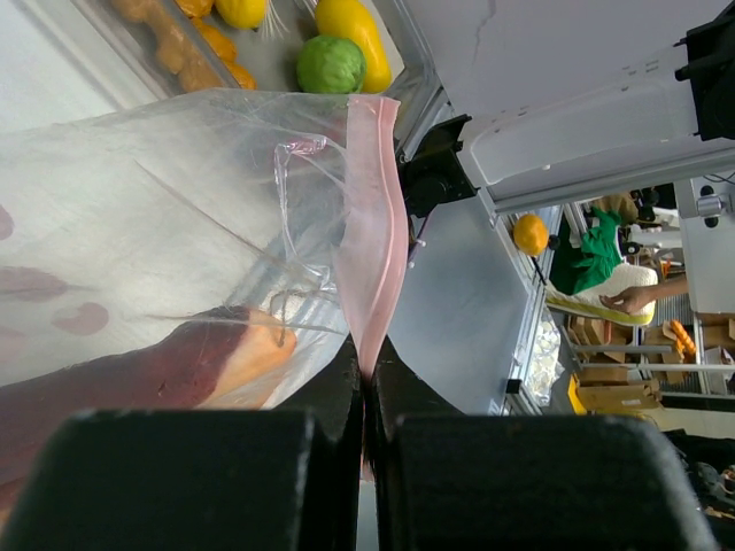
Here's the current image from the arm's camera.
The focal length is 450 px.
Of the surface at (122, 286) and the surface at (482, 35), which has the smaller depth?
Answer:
surface at (122, 286)
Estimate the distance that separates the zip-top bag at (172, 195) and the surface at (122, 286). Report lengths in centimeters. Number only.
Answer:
8.5
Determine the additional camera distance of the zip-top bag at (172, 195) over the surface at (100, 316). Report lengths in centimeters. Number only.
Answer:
5.0
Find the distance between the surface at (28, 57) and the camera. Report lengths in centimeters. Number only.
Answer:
29.9
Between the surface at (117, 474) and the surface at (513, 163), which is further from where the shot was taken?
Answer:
surface at (513, 163)
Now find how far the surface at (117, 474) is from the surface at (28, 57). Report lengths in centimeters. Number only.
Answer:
37.8
